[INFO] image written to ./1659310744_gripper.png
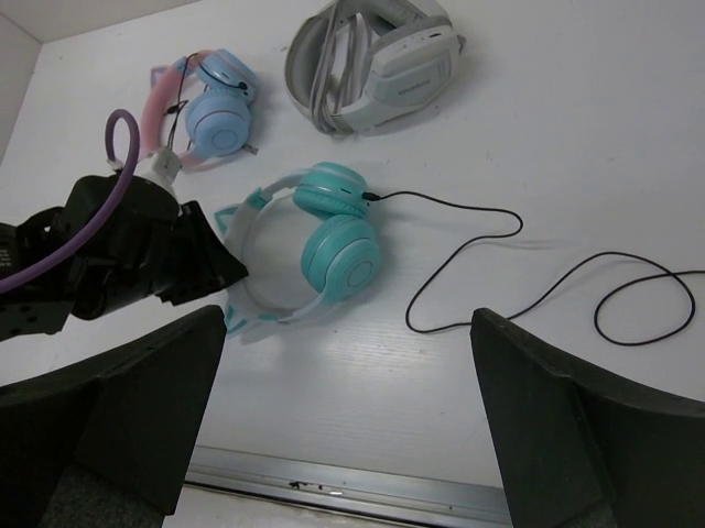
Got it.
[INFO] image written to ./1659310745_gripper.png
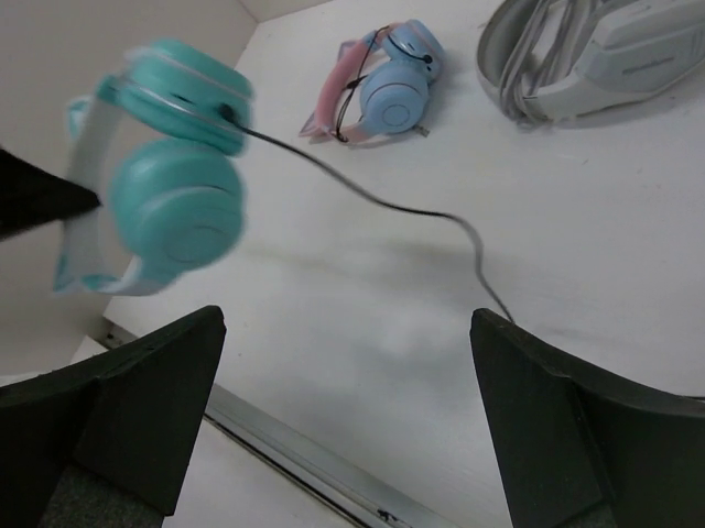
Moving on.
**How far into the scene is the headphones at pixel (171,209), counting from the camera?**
roughly 24.3 cm

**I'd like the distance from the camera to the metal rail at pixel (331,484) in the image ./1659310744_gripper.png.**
roughly 43.4 cm

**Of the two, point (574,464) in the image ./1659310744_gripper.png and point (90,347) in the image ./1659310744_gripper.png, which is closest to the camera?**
point (574,464) in the image ./1659310744_gripper.png

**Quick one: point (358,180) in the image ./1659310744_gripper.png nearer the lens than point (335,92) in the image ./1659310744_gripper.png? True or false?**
true

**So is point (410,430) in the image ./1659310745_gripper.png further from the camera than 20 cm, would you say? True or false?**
true

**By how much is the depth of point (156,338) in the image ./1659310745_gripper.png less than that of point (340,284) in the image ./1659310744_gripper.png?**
32.5 cm

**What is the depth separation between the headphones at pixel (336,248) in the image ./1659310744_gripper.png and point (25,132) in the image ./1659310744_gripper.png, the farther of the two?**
roughly 36.7 cm

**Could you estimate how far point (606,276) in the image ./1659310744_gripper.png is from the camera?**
roughly 40.4 cm

